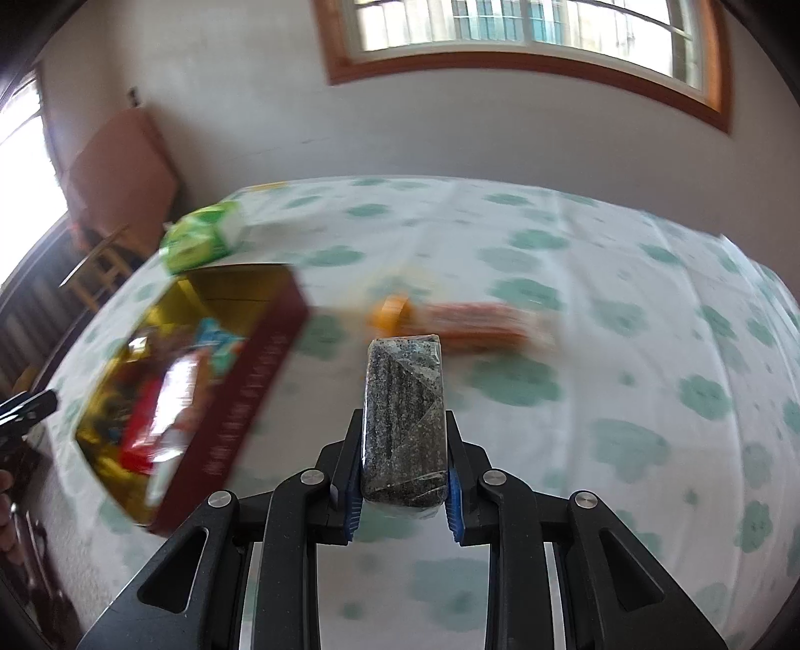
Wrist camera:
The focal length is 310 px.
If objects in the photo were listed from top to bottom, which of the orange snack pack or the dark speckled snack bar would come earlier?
the orange snack pack
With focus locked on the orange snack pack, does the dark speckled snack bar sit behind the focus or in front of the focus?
in front of the focus
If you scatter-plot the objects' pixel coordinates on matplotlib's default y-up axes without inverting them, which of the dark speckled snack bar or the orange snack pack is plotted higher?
the dark speckled snack bar
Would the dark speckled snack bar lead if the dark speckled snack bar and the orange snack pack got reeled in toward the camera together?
yes
